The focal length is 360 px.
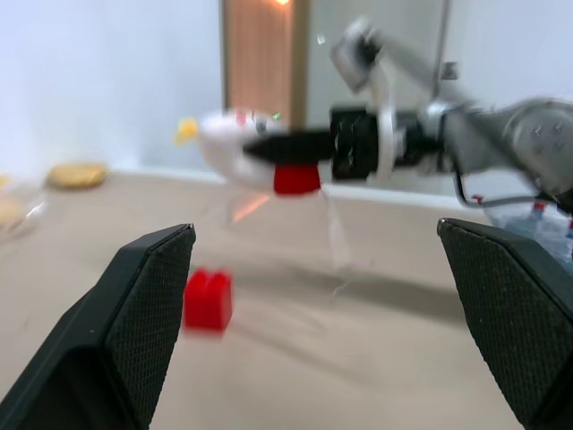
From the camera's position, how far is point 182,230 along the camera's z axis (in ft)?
0.311

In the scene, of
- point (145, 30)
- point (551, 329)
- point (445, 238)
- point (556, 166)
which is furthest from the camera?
point (145, 30)

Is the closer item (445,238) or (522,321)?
(522,321)

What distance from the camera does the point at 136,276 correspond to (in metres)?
0.067

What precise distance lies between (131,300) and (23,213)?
48.3 cm

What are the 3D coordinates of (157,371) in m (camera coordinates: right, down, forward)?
(-0.027, 0.032, 0.072)

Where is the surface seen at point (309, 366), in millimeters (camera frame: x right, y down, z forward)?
(15, 100, 229)

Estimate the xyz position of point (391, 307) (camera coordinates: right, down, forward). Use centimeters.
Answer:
(8.8, 7.8, 29.5)

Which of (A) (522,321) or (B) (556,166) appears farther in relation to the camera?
(B) (556,166)

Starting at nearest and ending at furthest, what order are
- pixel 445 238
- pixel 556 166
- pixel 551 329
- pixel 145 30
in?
pixel 551 329, pixel 445 238, pixel 556 166, pixel 145 30

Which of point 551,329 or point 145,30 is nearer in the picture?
point 551,329

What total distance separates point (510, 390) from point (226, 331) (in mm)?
218

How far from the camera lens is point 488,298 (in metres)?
0.077

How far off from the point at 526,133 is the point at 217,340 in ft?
0.855

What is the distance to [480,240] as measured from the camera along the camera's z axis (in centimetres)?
8.0

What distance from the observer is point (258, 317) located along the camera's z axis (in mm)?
279

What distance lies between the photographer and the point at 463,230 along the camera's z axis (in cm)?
8.8

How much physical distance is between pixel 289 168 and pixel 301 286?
112 millimetres

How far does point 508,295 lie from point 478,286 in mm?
11

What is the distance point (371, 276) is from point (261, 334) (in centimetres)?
13.4

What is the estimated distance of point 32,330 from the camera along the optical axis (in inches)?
10.07

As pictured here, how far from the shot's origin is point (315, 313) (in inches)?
11.21

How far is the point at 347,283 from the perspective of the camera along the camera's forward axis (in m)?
0.330
